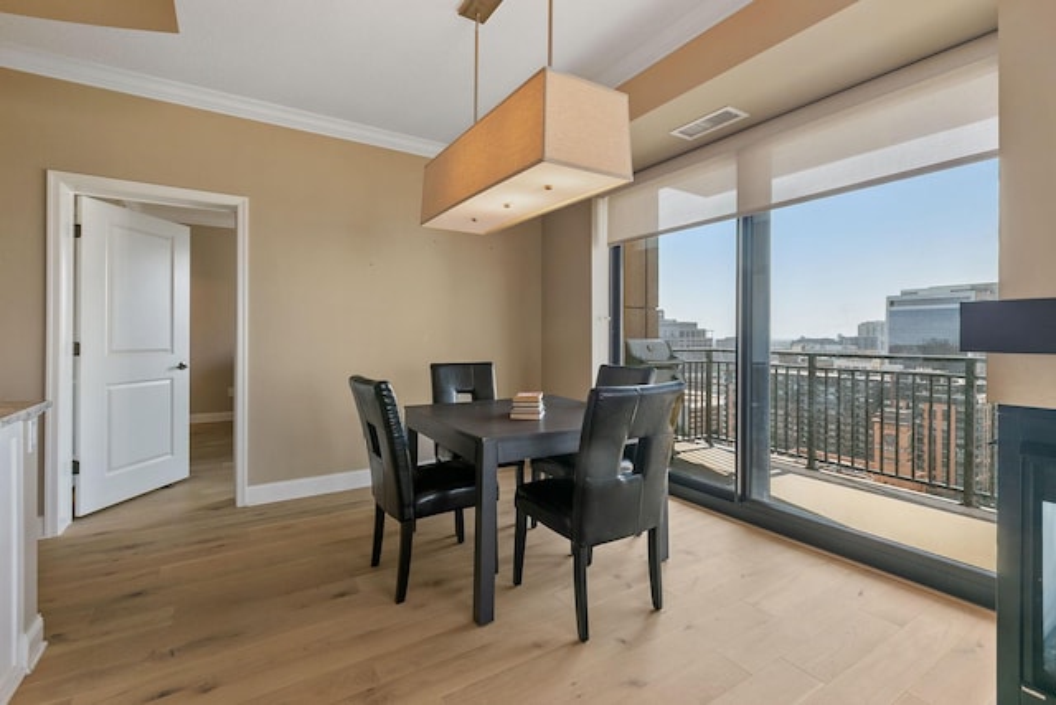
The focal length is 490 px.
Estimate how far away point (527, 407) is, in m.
2.402
